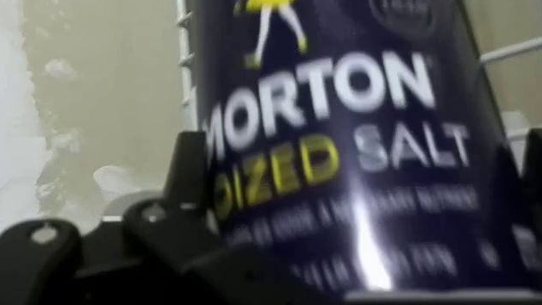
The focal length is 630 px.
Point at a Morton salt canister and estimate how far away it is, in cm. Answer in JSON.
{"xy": [363, 175], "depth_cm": 13.1}
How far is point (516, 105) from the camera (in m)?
0.585
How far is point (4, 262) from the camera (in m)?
0.101
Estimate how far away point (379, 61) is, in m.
0.142
